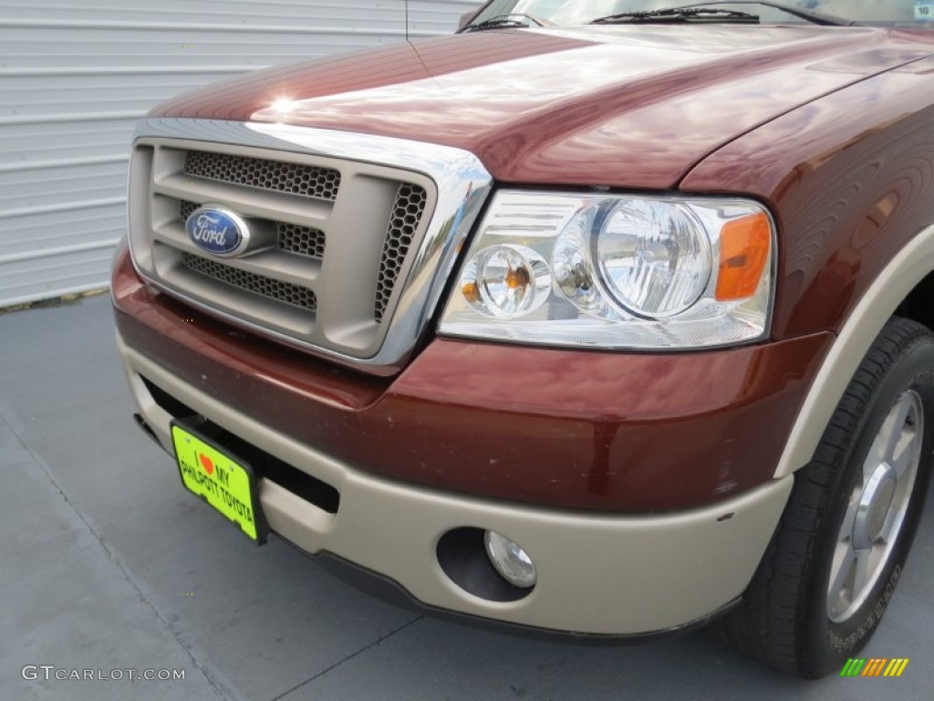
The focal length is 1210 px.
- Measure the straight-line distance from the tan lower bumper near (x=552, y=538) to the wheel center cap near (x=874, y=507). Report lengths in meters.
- Best guess: 0.72 meters.
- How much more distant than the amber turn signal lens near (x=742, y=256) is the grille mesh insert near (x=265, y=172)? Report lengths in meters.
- The grille mesh insert near (x=265, y=172) is farther by 0.32 meters.
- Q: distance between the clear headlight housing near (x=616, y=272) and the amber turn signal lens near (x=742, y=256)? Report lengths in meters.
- I'd say 0.18 meters.
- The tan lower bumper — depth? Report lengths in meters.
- The camera is 1.77 meters from the tan lower bumper.
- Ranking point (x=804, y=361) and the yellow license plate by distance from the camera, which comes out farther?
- Looks like the yellow license plate.
